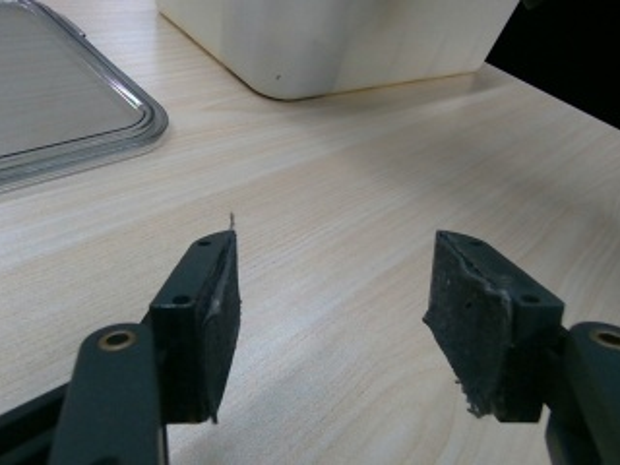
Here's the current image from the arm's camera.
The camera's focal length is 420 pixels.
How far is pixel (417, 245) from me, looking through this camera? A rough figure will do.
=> The depth of pixel (417, 245) is 21 cm.
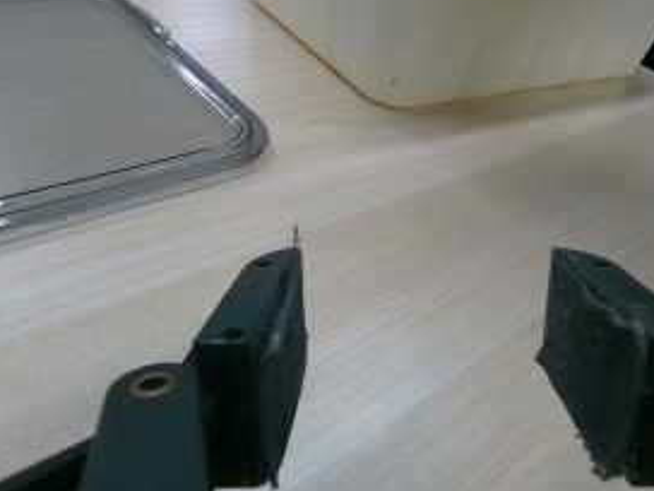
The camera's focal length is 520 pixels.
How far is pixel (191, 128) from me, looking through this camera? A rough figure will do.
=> The depth of pixel (191, 128) is 25 cm.
